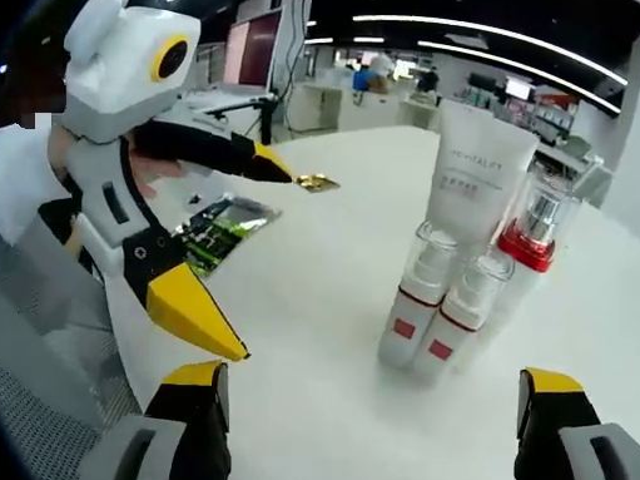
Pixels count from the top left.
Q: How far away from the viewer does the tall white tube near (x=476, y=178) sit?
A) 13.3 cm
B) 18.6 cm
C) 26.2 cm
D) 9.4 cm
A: A
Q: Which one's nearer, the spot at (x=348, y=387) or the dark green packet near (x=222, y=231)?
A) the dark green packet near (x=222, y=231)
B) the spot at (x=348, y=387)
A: B
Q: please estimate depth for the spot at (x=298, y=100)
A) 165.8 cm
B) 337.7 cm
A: B
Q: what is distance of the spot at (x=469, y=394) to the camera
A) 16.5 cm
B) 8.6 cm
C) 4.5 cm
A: A
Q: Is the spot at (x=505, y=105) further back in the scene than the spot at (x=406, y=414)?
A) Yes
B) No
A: A
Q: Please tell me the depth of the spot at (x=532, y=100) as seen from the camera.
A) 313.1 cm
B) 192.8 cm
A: A
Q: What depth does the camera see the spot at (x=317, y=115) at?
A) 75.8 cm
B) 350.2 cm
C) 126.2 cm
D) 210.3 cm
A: B
